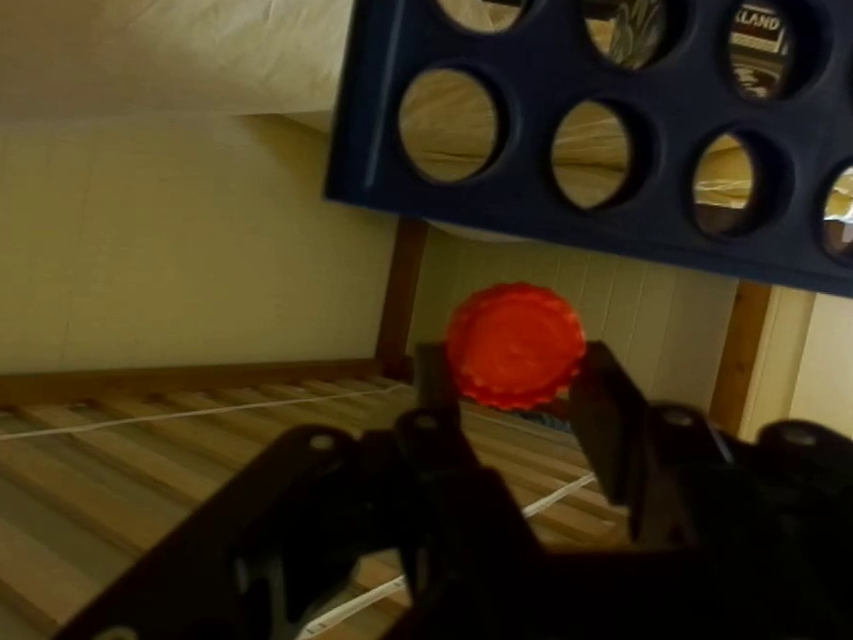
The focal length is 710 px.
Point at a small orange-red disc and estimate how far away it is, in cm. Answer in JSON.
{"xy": [515, 345], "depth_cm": 15.7}
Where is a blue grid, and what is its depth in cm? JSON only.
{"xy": [674, 88], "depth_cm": 15.8}
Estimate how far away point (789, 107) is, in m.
0.164
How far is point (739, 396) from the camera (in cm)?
154.0
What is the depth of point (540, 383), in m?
0.157
